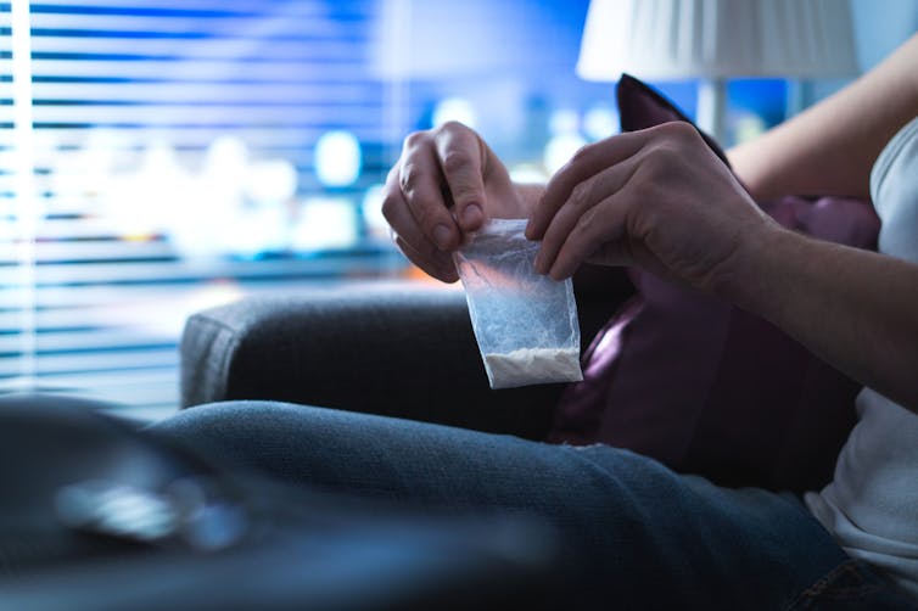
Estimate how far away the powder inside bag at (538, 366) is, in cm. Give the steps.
Edges: (485, 370), (580, 361)
True size: about 7.6 cm
Size in the image = sqrt((580 - 485)^2 + (370 - 361)^2) = 95 px
Focal length: about 1090 px
Depth = focal length * true size / size in the image = 1090 * 7.6 / 95 = 87.2 cm
